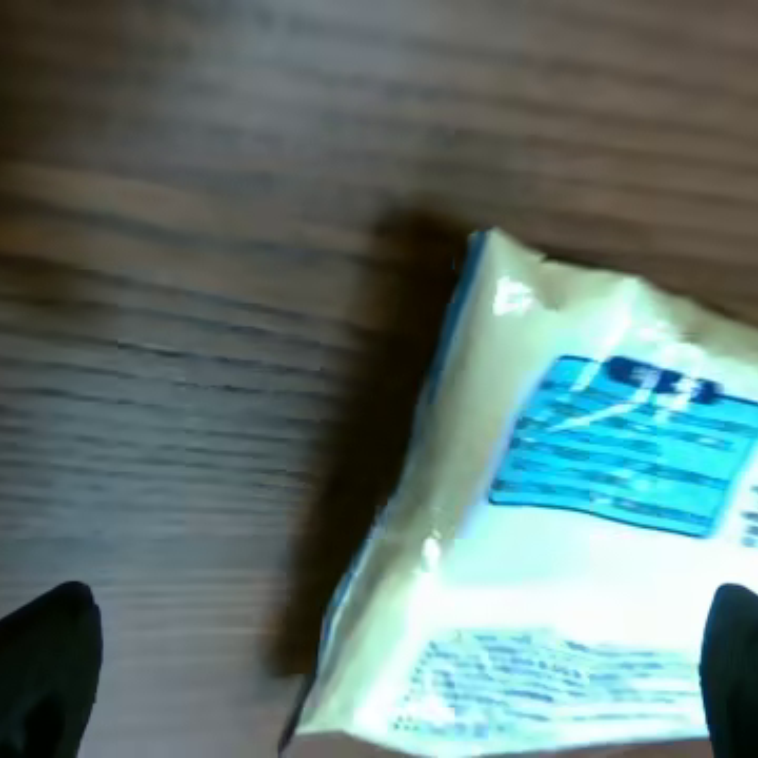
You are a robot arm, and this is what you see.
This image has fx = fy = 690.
left or right of the gripper, the packet?
Answer: Right
What is the distance between the camera and the packet? Give it in metres.
Answer: 0.158 metres
